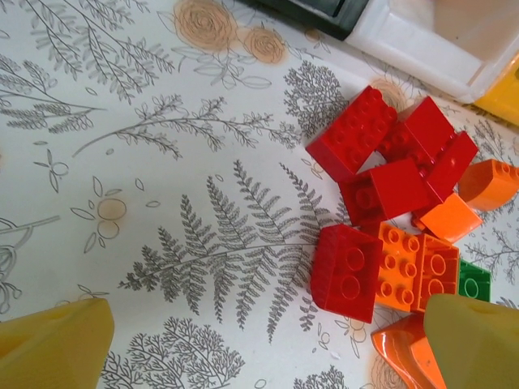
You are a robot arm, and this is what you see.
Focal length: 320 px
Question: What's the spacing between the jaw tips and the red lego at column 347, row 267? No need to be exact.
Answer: 9 centimetres.

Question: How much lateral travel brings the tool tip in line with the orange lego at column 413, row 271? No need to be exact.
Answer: Right 9 centimetres.

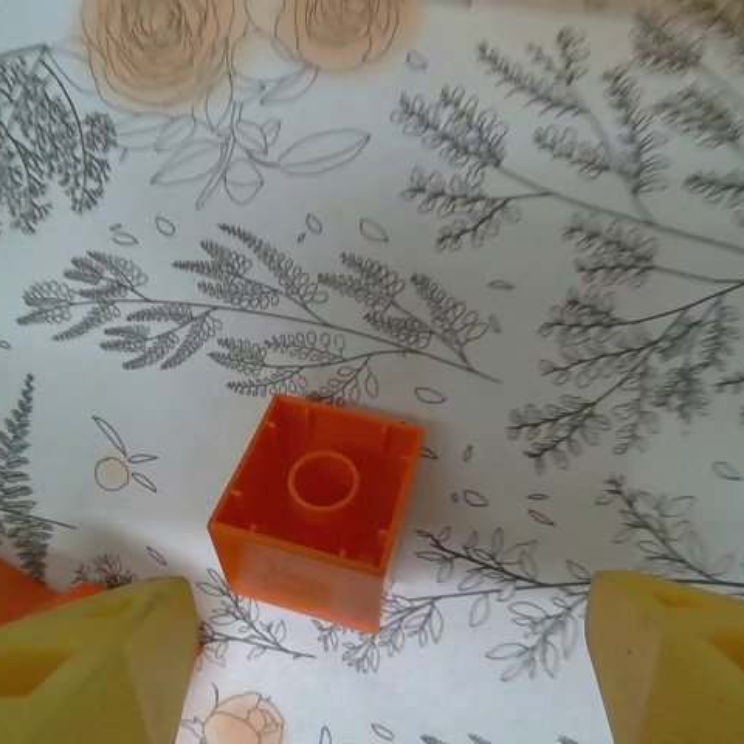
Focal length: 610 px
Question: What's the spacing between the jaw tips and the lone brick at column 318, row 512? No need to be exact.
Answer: 2 centimetres.

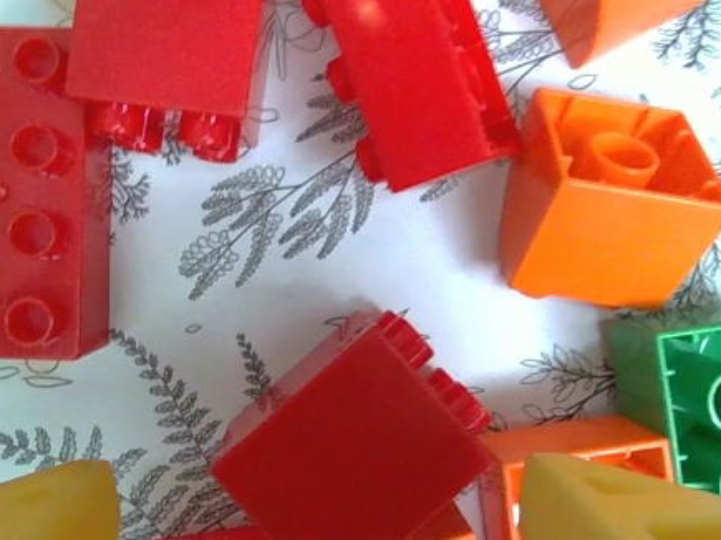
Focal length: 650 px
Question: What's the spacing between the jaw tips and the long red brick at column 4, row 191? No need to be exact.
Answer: 8 centimetres.

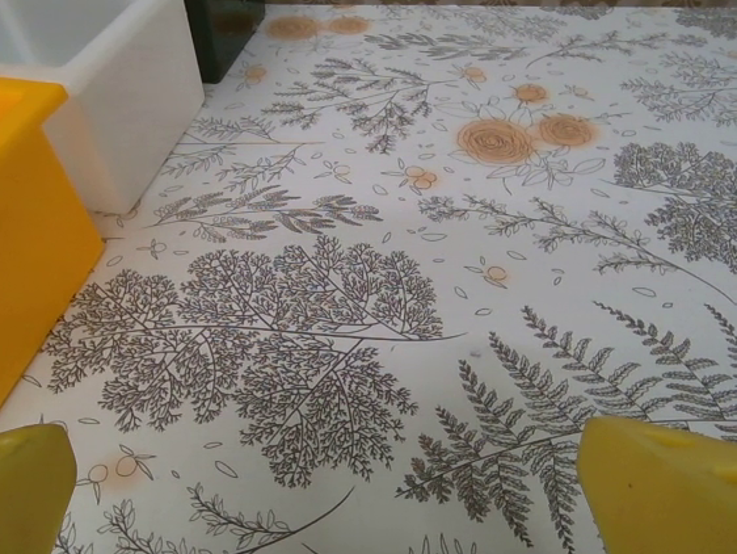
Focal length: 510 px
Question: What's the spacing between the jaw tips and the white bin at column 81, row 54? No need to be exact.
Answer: 18 centimetres.

